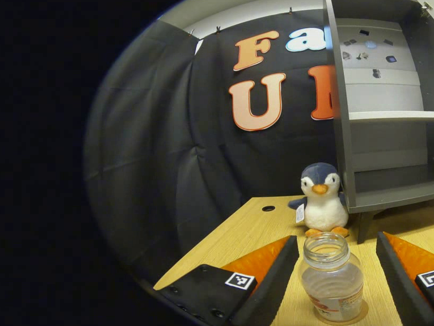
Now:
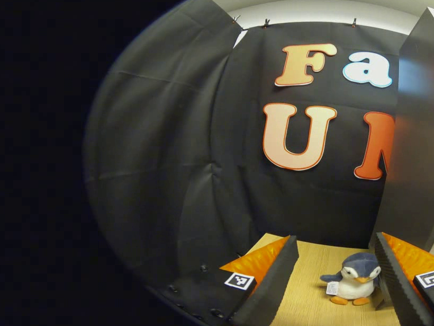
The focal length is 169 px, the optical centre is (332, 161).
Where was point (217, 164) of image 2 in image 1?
[200, 146]
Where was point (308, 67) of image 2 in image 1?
[258, 51]
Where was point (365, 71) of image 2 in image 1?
[304, 41]
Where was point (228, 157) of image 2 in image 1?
[208, 137]
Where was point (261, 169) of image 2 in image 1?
[237, 140]
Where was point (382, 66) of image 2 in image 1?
[317, 35]
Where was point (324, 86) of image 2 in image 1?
[272, 60]
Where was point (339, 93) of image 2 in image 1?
[286, 62]
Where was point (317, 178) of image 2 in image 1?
[283, 131]
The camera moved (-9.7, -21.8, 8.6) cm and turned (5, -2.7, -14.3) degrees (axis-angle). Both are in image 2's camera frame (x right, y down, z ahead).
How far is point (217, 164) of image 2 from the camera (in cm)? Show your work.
Match in image 1: (200, 146)
Lens distortion: too large to triangulate
Depth: about 66.2 cm
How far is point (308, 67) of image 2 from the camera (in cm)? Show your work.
Match in image 1: (258, 51)
Lens distortion: too large to triangulate
Depth: about 69.0 cm
